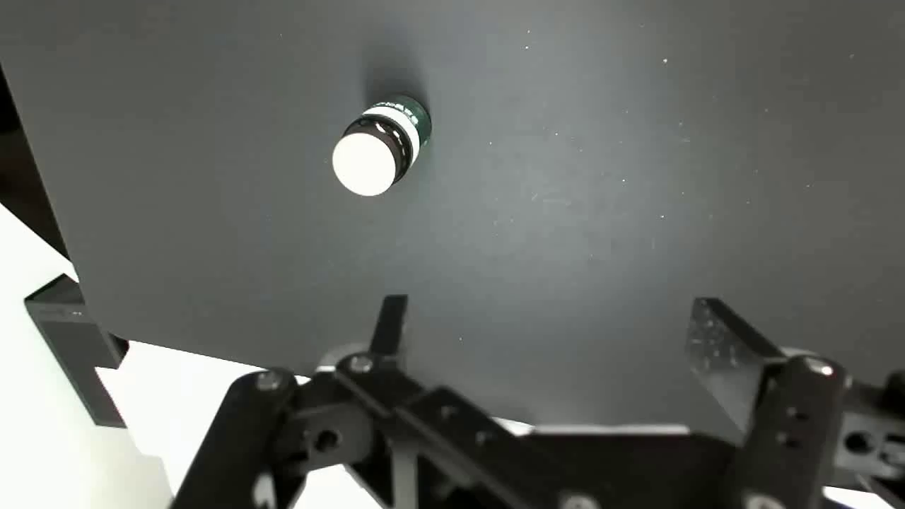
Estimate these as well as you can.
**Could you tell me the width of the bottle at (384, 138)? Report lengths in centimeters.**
About 5.9 cm.

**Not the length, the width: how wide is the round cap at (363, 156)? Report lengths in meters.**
About 0.056 m.

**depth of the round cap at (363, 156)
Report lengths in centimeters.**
About 43.0 cm.

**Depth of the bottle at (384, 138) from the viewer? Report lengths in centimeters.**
About 42.5 cm.

